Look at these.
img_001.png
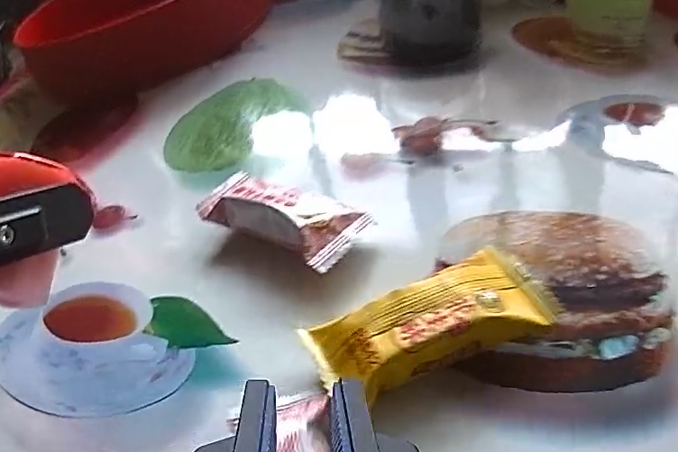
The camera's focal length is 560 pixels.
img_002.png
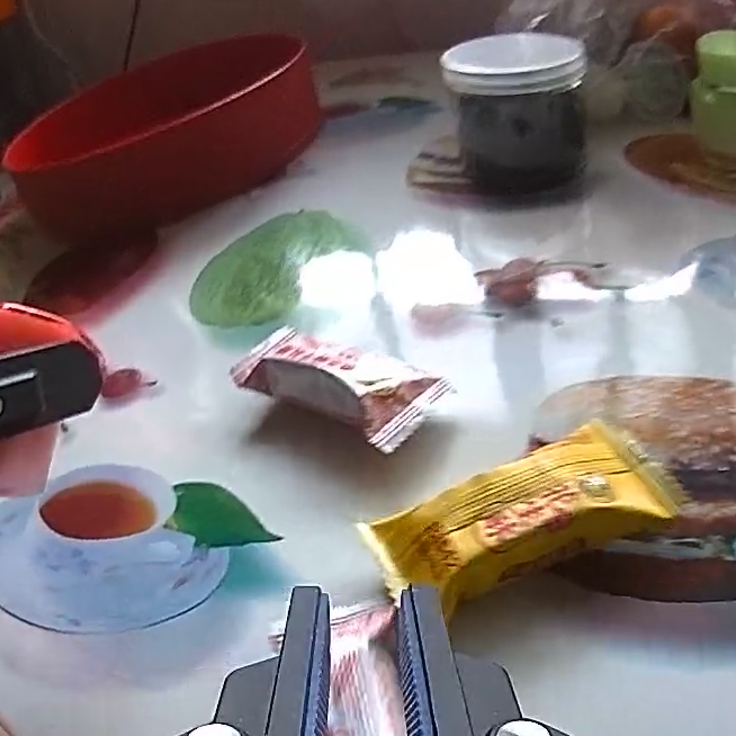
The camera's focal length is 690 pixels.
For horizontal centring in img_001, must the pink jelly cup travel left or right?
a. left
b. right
b
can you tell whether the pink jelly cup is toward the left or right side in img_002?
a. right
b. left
b
